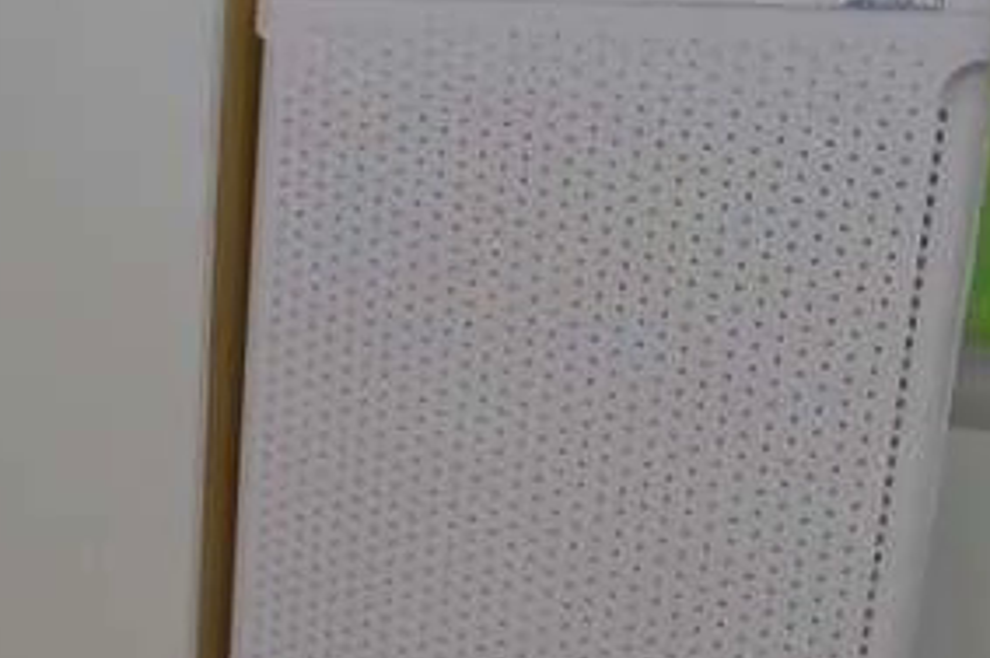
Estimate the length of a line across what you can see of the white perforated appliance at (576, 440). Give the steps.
Physical size ≈ 54.9 cm
Edge pixels: (246, 426), (938, 456)
Apparent size = √((938 − 246)² + (456 − 426)²) = 693 px
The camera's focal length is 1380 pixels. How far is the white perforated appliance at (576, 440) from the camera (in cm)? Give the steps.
Depth = focal length × physical size ÷ apparent size = 1380 × 54.9 ÷ 693 = 109.3 cm
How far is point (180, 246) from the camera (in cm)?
114.1
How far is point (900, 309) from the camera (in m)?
0.948
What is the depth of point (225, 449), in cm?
118.3
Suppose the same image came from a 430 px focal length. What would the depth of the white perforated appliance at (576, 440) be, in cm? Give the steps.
Depth = focal length × physical size ÷ apparent size = 430 × 54.9 ÷ 693 = 34.1 cm
